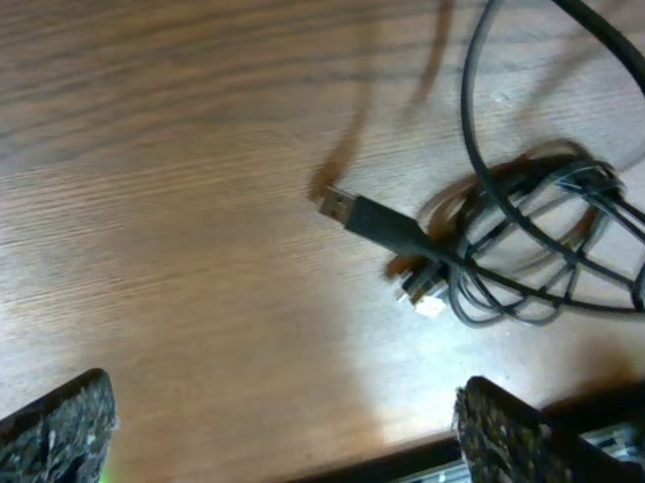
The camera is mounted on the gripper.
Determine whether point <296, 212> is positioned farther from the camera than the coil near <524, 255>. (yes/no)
No
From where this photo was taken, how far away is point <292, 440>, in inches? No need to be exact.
It's 12 inches away.
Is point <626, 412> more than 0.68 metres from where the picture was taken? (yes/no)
No
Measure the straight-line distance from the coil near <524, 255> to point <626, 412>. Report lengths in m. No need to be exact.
The distance is about 0.27 metres.
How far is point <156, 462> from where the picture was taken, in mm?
Maybe 279 millimetres.
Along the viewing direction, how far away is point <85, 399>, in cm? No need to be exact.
Close to 8 centimetres.
